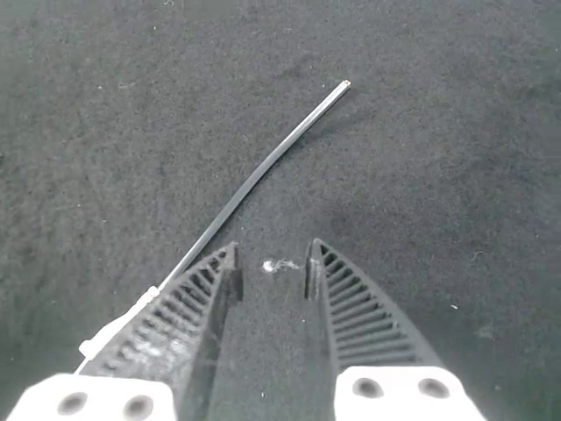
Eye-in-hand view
From this vantage point, how far off is pixel <123, 364>?
0.083 m
Estimate the distance between the camera and pixel <495, 196>.
0.172 m
between pixel <73, 99> and pixel <330, 146> which is further from camera
Pixel <73, 99>
Quick one: depth of pixel <279, 185>?
0.189 m
Depth of pixel <529, 153> from the viewer?
0.175 m
quick q: pixel <287, 243> under 0.28 m from the cam? True or false?
True
how far away is pixel <529, 153> from pixel <495, 196>
0.025 m
